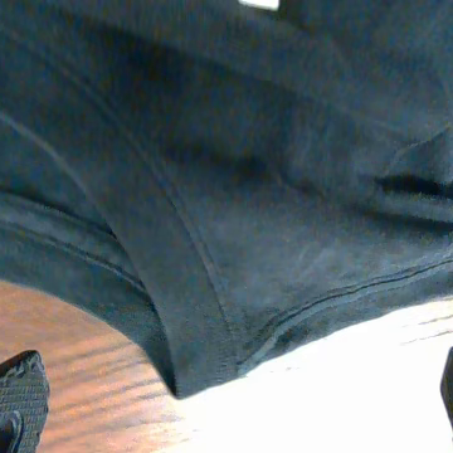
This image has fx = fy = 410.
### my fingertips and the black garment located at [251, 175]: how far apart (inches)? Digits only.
2.9

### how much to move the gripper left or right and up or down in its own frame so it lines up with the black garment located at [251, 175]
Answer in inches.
0.1 to the right and 0.9 up

